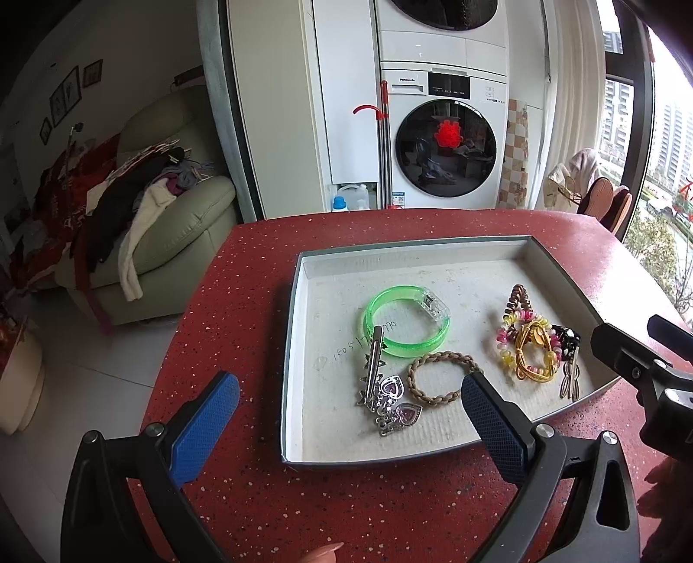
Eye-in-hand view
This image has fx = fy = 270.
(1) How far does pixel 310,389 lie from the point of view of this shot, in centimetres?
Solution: The camera is 19.9 cm from pixel 310,389.
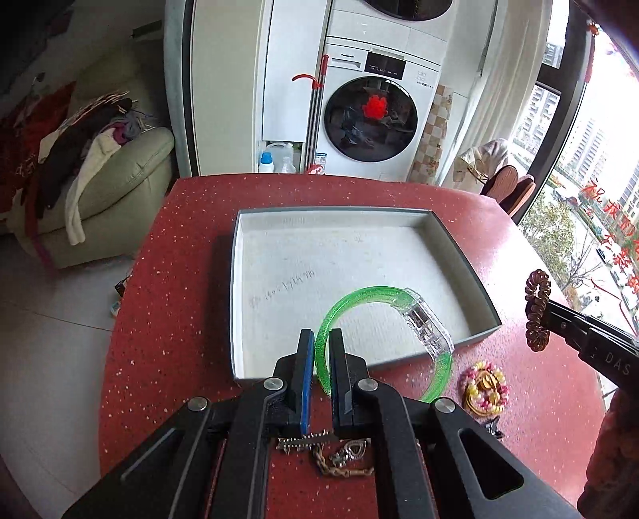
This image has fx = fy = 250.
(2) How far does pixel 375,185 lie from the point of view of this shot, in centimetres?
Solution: The camera is 44.9 cm from pixel 375,185.
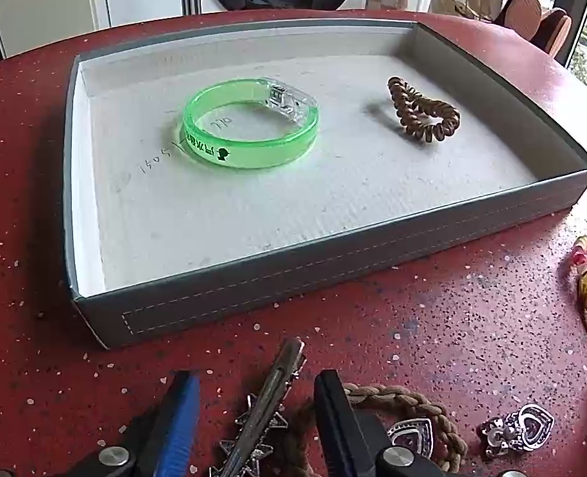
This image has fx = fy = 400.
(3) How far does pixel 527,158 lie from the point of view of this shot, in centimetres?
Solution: The camera is 24.2 cm from pixel 527,158.
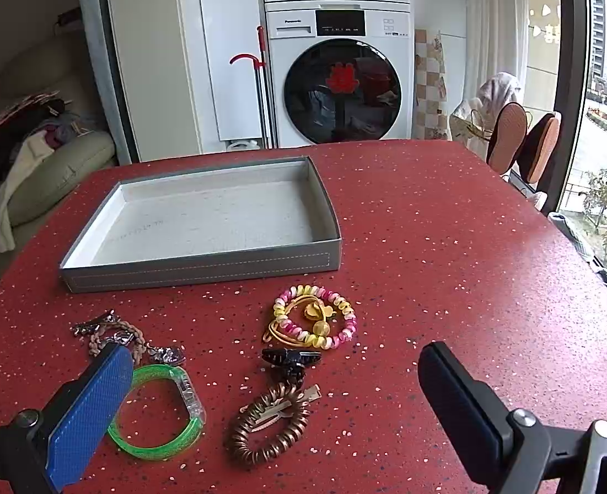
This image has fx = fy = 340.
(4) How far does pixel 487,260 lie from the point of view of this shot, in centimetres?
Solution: The camera is 32.7 cm from pixel 487,260.
